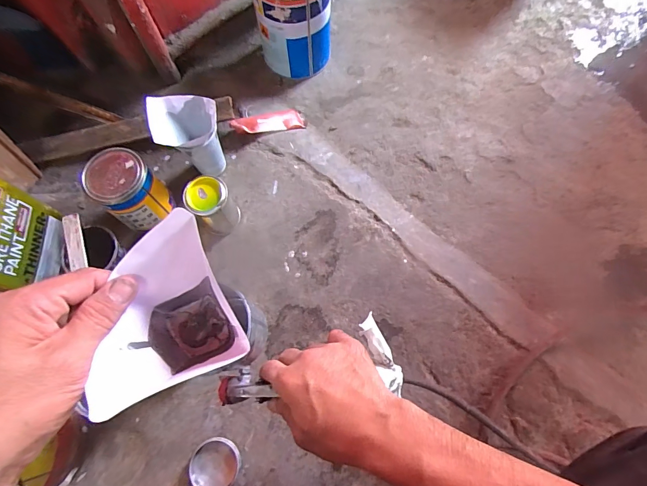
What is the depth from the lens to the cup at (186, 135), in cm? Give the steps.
Opposite edges: (145, 97), (223, 171)
True span parallel to the image plane: about 20.3 cm
Span in pixels = sqrt((223 - 145)^2 + (171 - 97)^2) = 108 px
Focal length: about 360 px
Distance from the camera = focal length * true span / span in pixels = 360 * 20.3 / 108 = 67.7 cm
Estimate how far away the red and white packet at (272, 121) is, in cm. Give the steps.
Opposite edges: (231, 127), (303, 118)
True span parallel to the image plane: about 16.0 cm
Span in pixels = sqrt((303 - 231)^2 + (127 - 118)^2) = 73 px
Distance from the camera = focal length * true span / span in pixels = 360 * 16.0 / 73 = 78.9 cm
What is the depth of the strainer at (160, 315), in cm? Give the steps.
Opposite edges: (87, 417), (249, 342)
True span parallel to the image plane: about 13.1 cm
Span in pixels = sqrt((249 - 87)^2 + (417 - 342)^2) = 179 px
Distance from the camera = focal length * true span / span in pixels = 360 * 13.1 / 179 = 26.3 cm
